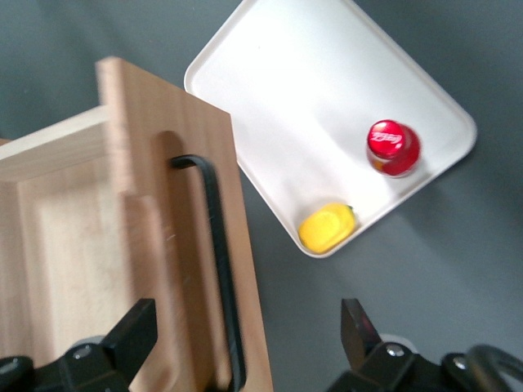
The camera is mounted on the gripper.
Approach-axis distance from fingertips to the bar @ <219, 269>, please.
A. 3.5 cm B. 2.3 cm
B.
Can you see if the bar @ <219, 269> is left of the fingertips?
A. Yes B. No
A.
